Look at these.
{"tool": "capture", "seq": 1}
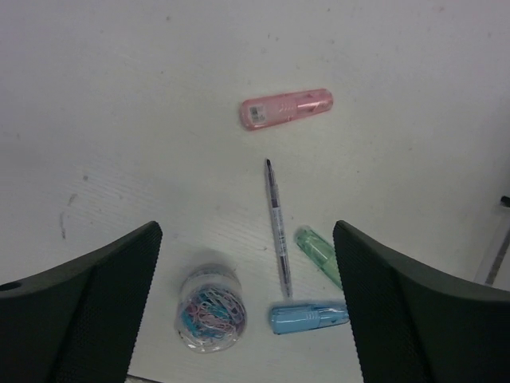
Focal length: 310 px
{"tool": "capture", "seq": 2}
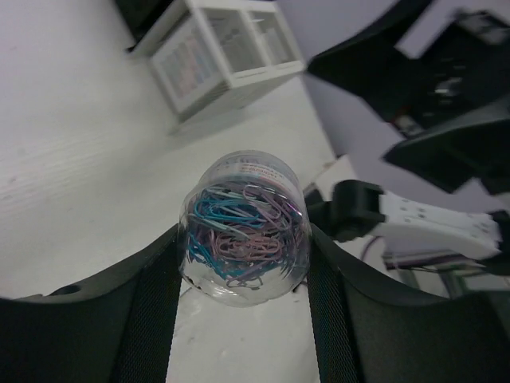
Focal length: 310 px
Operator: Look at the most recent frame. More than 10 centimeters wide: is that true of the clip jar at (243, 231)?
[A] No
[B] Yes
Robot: A
